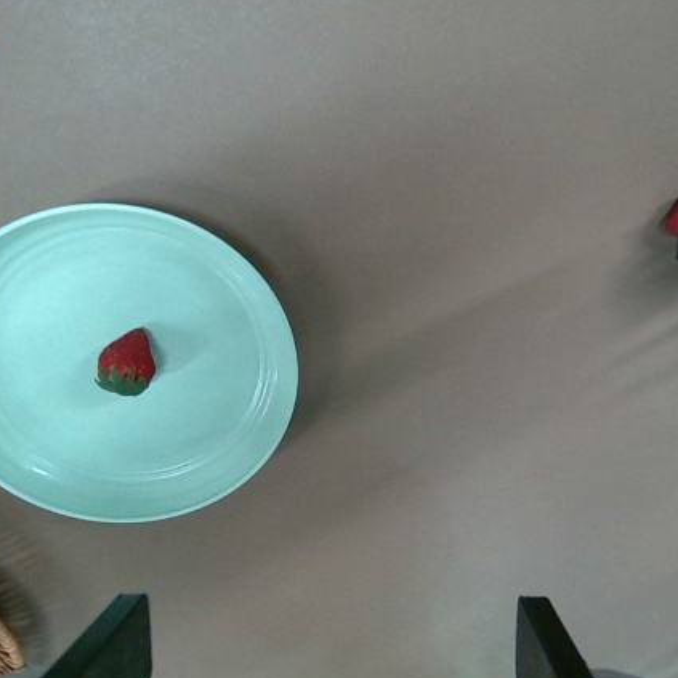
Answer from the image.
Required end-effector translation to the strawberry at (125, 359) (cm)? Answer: Left: 12.9 cm; up: 5.4 cm; forward: 18.7 cm.
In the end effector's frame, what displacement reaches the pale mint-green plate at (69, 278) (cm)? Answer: Left: 16.0 cm; up: 10.0 cm; forward: 18.9 cm.
